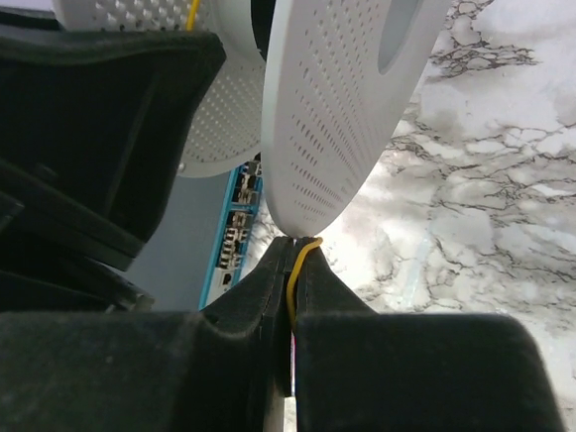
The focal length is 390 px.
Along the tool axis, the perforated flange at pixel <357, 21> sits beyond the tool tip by 0.8in.
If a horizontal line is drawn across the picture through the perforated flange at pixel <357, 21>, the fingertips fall below it.
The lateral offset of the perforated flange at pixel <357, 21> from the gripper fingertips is 0.7in right.
